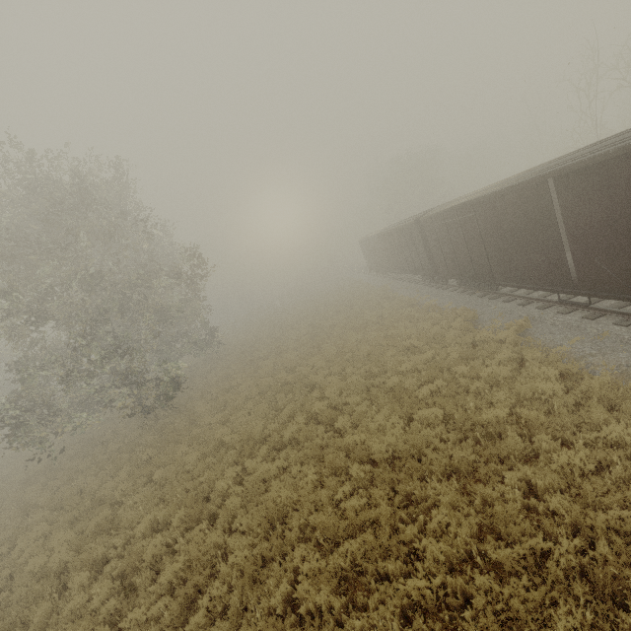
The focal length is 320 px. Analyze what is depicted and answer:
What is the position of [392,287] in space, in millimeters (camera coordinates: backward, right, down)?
(-28438, 6976, -2533)

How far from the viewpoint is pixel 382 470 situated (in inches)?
315

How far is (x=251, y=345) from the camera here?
2806 centimetres

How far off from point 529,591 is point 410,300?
17521 millimetres

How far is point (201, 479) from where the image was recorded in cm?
1041

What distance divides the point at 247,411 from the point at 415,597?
11.0 meters

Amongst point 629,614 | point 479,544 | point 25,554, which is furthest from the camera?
point 25,554

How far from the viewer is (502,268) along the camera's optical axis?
41.0ft

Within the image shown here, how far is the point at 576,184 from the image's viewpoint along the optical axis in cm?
809

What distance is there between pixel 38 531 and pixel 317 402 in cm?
1087

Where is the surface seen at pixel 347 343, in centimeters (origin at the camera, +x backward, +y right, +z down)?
(-1856, 189, 165)

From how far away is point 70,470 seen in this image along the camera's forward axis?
15.9 meters

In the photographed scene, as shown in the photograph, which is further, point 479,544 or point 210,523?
point 210,523

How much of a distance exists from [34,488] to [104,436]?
11.9 feet

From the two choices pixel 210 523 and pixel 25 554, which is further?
pixel 25 554

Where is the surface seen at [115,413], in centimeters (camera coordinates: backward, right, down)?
(-2328, -1473, 724)

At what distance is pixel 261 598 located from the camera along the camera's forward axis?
235 inches

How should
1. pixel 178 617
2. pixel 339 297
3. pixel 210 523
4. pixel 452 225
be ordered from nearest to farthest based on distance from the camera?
pixel 178 617 → pixel 210 523 → pixel 452 225 → pixel 339 297

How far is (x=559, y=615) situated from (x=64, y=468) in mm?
20146

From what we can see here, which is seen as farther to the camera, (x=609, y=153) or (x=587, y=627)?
(x=609, y=153)

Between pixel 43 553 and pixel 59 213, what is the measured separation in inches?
574

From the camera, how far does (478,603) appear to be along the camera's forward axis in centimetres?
438

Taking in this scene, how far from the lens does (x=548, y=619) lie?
4.13m
